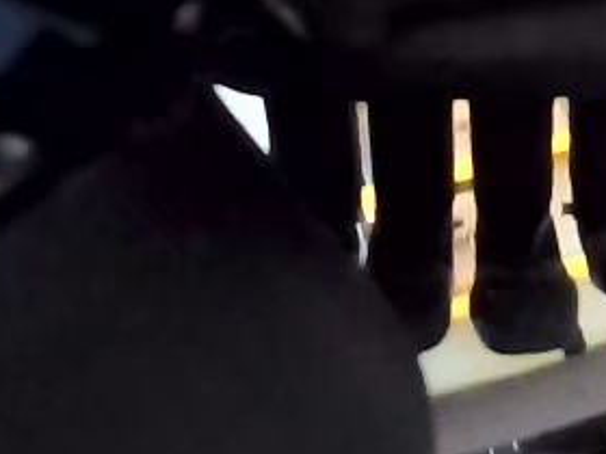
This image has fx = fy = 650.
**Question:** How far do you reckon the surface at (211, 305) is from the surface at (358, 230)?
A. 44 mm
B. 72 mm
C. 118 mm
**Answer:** A. 44 mm

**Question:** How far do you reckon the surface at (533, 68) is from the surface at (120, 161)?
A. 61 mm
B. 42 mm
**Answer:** B. 42 mm

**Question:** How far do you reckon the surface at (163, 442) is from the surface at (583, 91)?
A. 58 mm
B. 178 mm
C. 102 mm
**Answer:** A. 58 mm

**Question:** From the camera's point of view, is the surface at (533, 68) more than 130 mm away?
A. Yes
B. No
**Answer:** B. No

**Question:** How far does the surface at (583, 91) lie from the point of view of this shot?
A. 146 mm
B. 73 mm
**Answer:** B. 73 mm

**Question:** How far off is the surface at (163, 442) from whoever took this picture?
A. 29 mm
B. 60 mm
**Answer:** B. 60 mm

